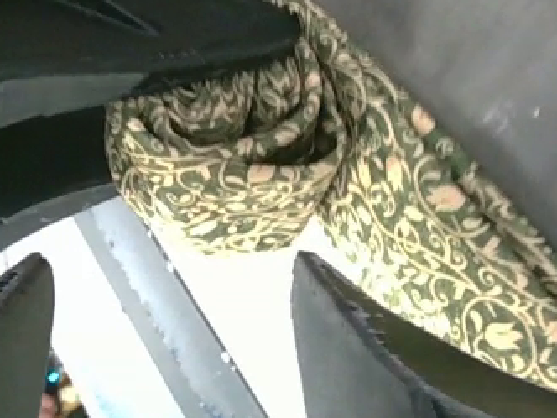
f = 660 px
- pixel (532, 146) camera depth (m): 0.126
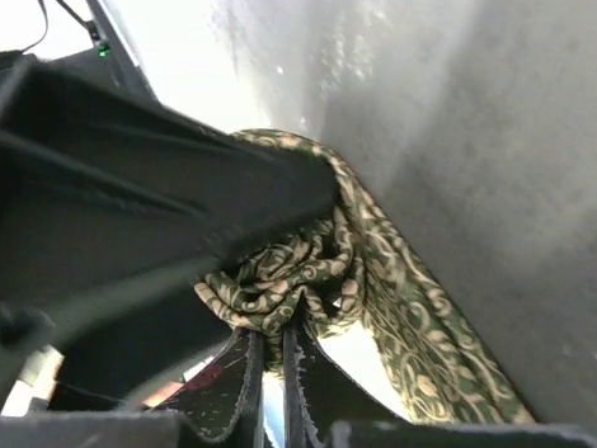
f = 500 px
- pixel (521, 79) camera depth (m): 0.068
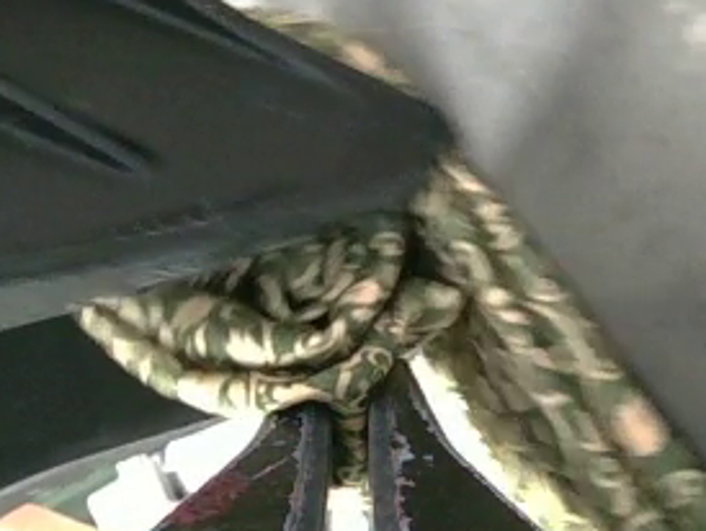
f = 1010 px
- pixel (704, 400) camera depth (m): 0.103
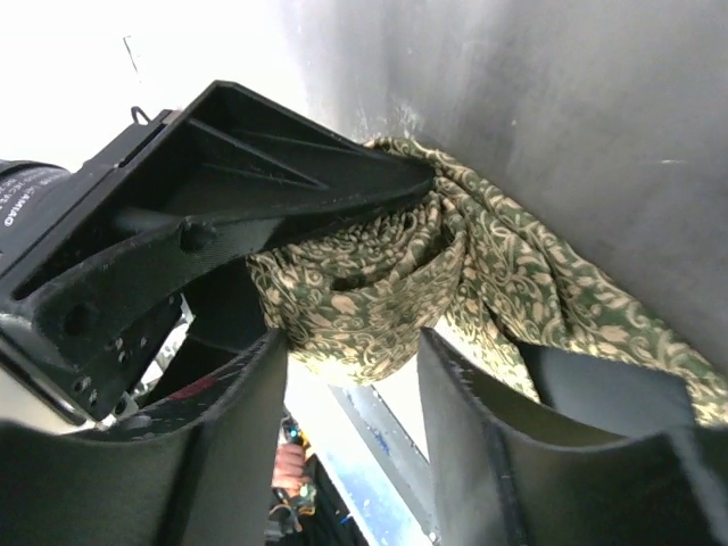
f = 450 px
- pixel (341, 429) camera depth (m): 0.504
